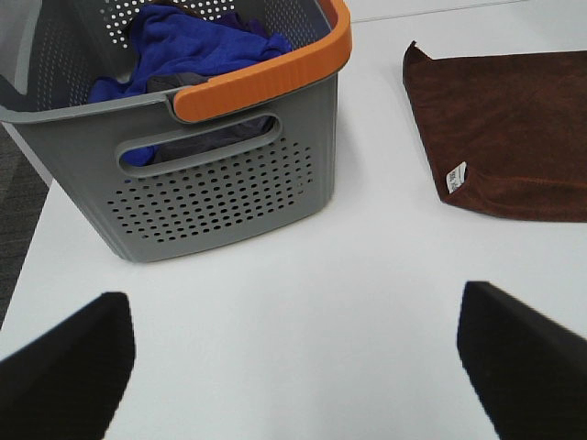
Distance from the fingertips to the grey basket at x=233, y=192: 27.0 cm.
